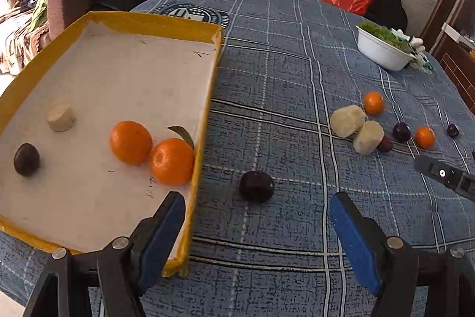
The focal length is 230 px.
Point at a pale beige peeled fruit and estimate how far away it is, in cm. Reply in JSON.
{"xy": [346, 120], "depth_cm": 25.5}
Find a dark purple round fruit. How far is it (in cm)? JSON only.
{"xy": [255, 187], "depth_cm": 18.0}
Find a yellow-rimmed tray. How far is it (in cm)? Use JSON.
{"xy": [145, 68], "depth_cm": 26.7}
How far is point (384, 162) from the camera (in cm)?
26.1
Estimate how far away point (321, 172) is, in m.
0.230
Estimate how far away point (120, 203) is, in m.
0.155
